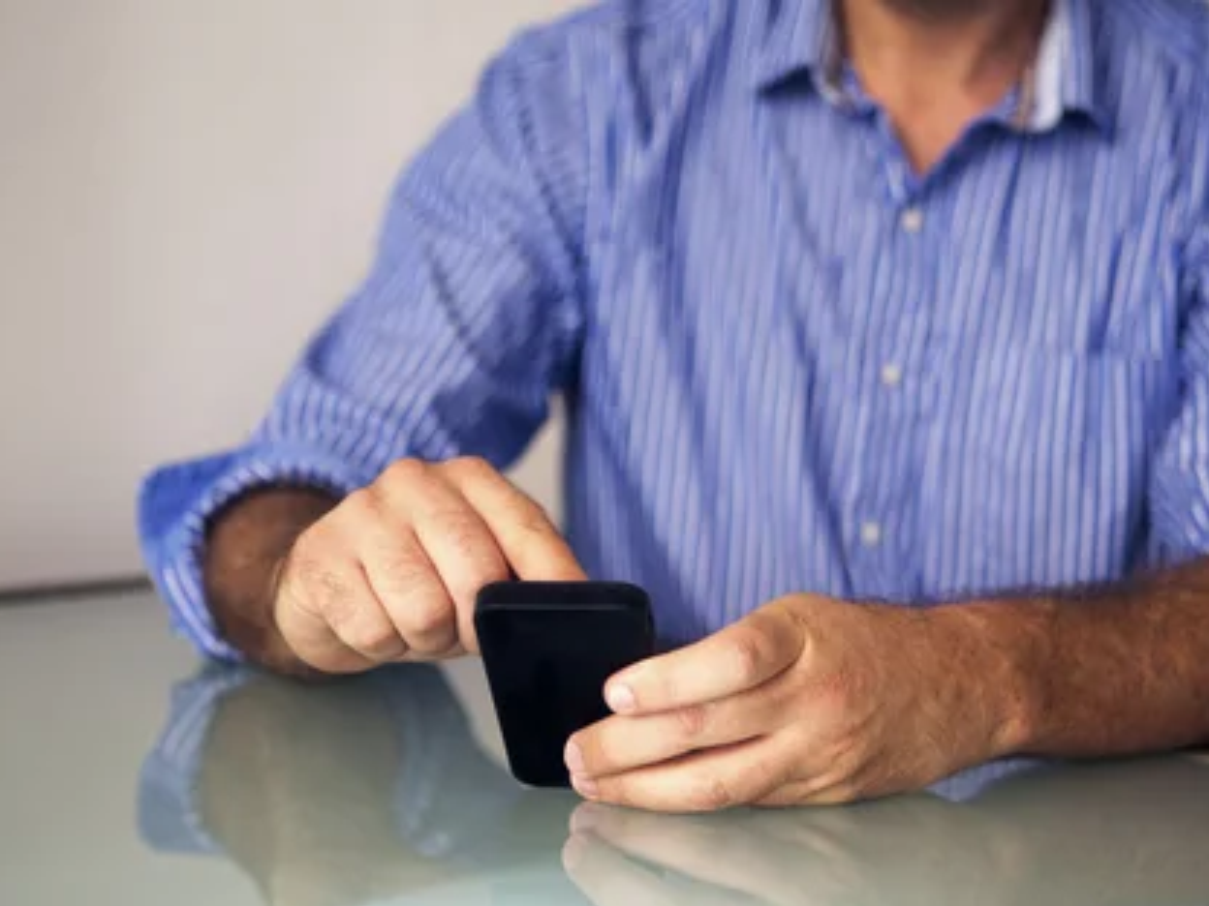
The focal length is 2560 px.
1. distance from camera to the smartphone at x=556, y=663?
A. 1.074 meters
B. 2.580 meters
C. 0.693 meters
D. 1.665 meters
A
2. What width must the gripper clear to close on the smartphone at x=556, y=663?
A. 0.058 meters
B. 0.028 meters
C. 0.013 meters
A
